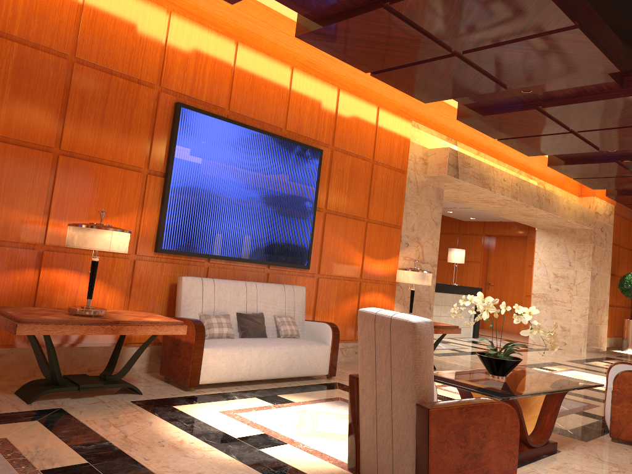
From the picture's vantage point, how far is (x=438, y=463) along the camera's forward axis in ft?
8.08

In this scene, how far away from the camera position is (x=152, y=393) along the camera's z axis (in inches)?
174

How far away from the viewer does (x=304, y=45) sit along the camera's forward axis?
6512mm

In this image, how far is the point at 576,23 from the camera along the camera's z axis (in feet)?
14.3

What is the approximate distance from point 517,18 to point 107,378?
4278mm

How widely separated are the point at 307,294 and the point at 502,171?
4592mm

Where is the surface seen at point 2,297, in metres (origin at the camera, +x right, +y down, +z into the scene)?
(-2.43, 0.64, 4.25)

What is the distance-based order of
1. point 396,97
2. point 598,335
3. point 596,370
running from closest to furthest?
point 396,97, point 596,370, point 598,335

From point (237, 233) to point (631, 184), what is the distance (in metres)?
7.71

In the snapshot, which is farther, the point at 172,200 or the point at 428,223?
the point at 428,223

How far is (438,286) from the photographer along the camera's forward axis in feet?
37.1

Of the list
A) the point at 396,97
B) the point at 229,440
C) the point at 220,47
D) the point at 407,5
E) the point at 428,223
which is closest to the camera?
the point at 229,440

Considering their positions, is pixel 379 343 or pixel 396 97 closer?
pixel 379 343

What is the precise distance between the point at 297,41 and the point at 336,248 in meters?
2.54

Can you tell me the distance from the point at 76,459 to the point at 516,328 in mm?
13948

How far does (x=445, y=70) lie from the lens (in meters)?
5.55

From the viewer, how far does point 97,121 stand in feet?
15.6

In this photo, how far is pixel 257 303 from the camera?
562 cm

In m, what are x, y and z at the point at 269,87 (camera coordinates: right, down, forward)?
(-0.52, -1.43, 6.10)

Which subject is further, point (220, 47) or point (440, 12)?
point (220, 47)

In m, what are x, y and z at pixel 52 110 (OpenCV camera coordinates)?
(-2.16, -0.86, 4.50)

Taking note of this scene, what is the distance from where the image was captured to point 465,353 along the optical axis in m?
9.43

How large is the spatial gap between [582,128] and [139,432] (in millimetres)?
6195
